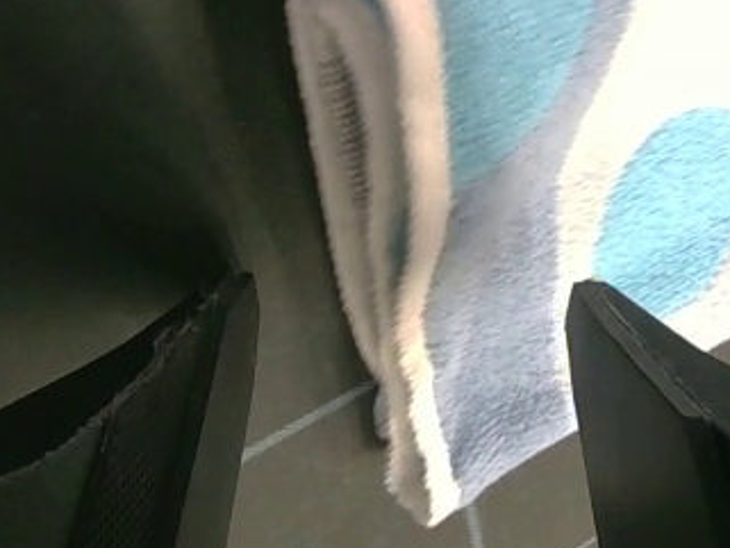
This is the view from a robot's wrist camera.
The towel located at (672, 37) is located 6.1 centimeters from the end effector's fingertips.
